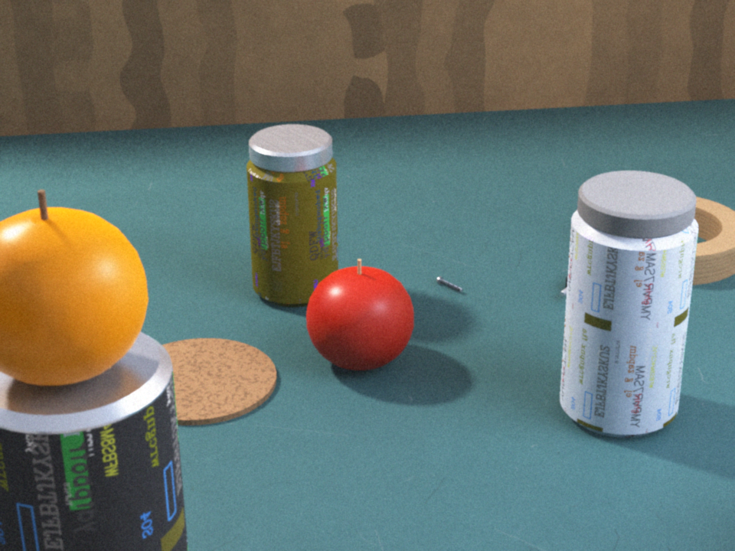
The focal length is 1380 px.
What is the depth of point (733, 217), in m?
1.062
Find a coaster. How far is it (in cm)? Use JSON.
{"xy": [218, 379], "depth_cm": 89.4}
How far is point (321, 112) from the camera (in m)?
1.321
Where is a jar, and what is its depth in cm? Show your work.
Pixel: (628, 302)
Edges: (620, 437), (638, 170)
Apparent span = sqrt((638 - 620)^2 + (437 - 170)^2) = 268 px
Real span: about 16.1 cm
Distance = focal length * real span / apparent span = 1380 * 16.1 / 268 = 82.9 cm
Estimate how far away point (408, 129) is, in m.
1.300
